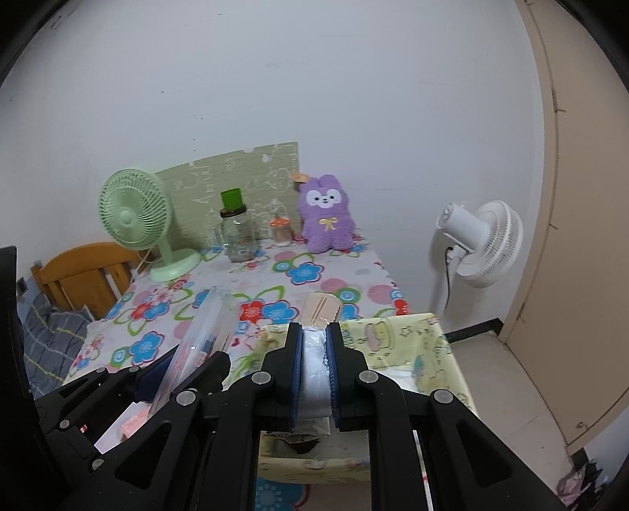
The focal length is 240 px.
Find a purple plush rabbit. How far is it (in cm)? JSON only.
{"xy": [322, 204], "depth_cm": 61.1}
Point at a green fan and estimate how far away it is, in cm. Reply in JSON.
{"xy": [134, 204], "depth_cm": 43.6}
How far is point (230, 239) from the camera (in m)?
0.598
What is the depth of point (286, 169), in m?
0.660
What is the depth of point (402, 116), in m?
0.590
